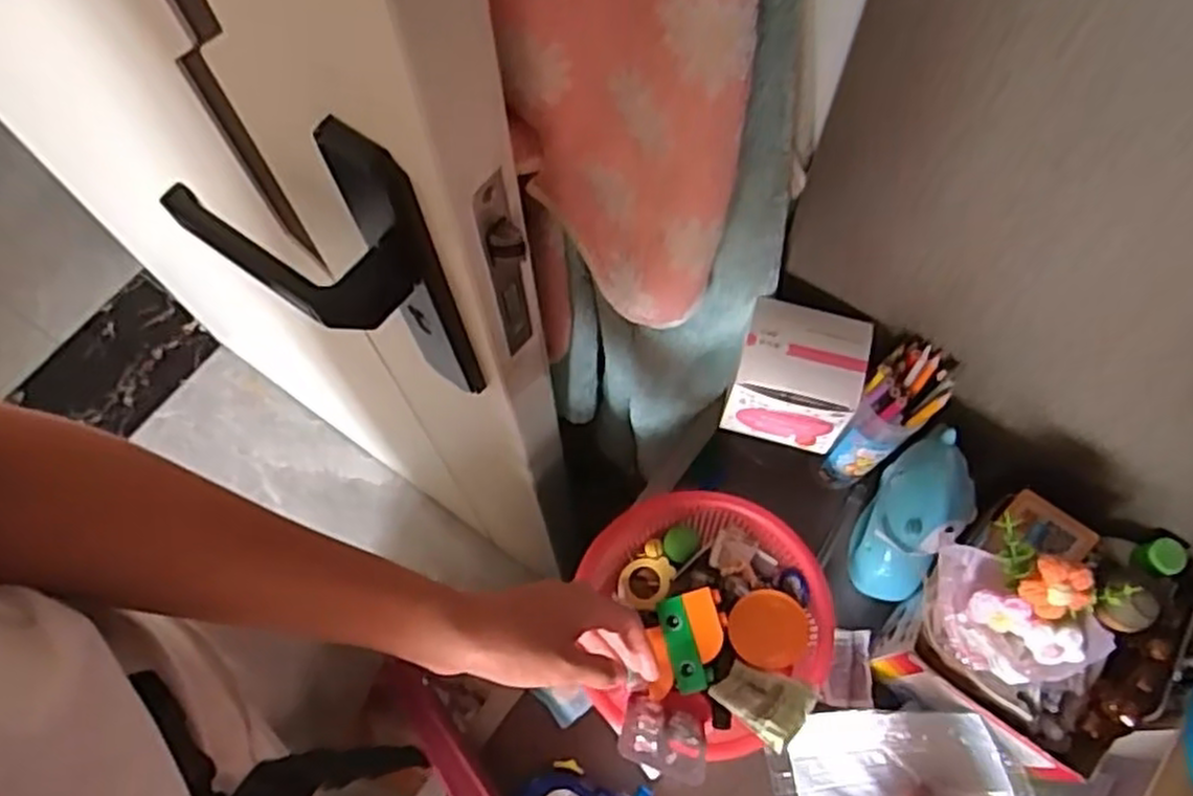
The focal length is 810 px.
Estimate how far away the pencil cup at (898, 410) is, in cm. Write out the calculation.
Endpoints: (944, 350), (828, 481)
Real span ≈ 12.4 cm
Span in the image = √((944 − 828)² + (481 − 350)²) = 175 px
Depth = focal length × real span / span in the image = 810 × 12.4 / 175 = 57.4 cm
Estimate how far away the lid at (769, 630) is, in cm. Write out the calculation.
Endpoints: (726, 626), (812, 626)
Real span ≈ 6.0 cm
Span in the image = 812 − 726 = 86 px
Depth = focal length × real span / span in the image = 810 × 6.0 / 86 = 56.5 cm
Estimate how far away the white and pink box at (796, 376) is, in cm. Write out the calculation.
Endpoints: (817, 309), (780, 445)
Real span ≈ 9.6 cm
Span in the image = √((817 − 780)² + (445 − 309)²) = 141 px
Depth = focal length × real span / span in the image = 810 × 9.6 / 141 = 55.1 cm
